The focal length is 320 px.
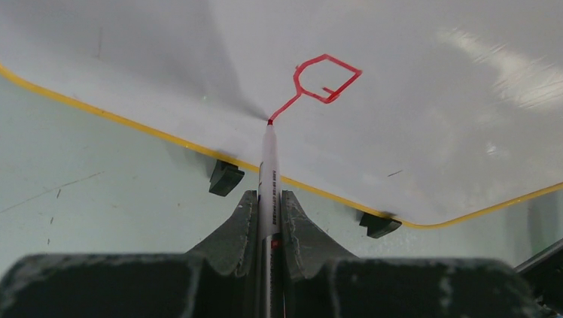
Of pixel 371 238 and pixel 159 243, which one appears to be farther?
pixel 371 238

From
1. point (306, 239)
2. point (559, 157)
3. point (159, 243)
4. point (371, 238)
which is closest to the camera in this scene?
point (306, 239)

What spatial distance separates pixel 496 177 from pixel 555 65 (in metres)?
0.098

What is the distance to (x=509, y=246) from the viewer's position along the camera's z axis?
0.415 metres

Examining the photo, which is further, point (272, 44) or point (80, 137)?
point (80, 137)

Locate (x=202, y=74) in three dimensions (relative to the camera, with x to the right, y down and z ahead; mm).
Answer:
(-40, -42, 161)

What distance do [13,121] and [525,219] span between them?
0.530m

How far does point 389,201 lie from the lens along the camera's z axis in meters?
0.262

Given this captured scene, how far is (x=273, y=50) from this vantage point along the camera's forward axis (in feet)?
0.482

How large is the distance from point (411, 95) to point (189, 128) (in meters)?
0.128

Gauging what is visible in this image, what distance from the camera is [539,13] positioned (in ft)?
0.413

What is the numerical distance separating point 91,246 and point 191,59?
161 millimetres

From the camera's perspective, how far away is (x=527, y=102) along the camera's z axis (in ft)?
0.544

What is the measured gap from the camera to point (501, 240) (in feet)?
1.329

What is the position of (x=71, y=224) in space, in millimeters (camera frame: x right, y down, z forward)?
(-144, 45, 217)

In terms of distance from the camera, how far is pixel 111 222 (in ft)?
0.745

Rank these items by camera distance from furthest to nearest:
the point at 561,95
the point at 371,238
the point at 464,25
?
the point at 371,238
the point at 561,95
the point at 464,25

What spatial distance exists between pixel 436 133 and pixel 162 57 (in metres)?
0.155

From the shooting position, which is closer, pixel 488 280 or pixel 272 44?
pixel 488 280

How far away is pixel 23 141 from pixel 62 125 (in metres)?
0.023

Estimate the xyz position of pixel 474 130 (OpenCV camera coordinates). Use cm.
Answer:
(11.1, -1.6, 18.6)

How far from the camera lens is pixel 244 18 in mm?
134

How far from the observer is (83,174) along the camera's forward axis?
21.2 cm
